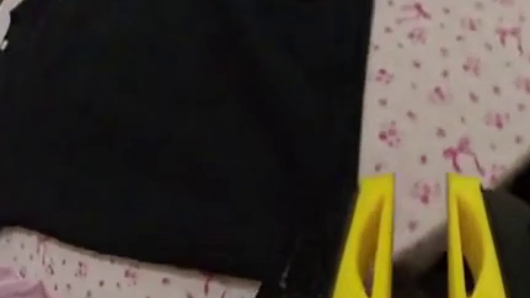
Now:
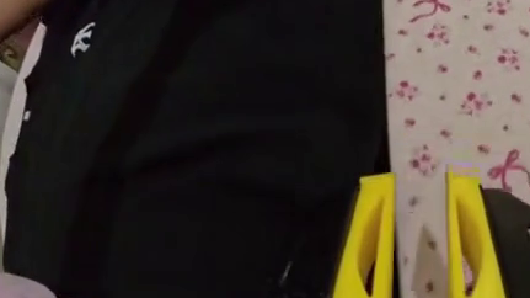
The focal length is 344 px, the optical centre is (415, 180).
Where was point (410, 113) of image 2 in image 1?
[383, 95]
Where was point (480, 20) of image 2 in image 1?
[453, 31]
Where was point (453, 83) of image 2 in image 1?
[423, 76]
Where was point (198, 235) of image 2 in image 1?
[171, 174]
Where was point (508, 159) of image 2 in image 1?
[460, 144]
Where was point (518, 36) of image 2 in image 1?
[483, 49]
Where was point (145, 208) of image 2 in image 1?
[120, 145]
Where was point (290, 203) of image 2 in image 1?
[266, 154]
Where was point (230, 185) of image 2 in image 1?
[211, 132]
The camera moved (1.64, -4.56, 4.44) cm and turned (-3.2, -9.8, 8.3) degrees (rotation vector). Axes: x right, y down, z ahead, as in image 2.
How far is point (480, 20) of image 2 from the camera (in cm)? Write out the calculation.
In image 1: (453, 31)
Lens distortion: too large to triangulate
Depth ~ 30.1 cm
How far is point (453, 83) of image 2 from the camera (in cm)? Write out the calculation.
In image 1: (423, 76)
Lens distortion: small
With the camera's turn undone = (423, 76) rotated by (3.2, 9.8, -8.3) degrees = (466, 48)
Parallax in y = 48 - 83 = -35 px
Pixels from centre = 48 - 180 = -132 px
Depth = (focal length * move down - pixels from centre * move ahead) / parallax = (344 * (-4.56) - (-132) * 4.44) / (-35) = (-1568.64 - (-586.08)) / (-35) = -982.56 / (-35) = 28.1 cm
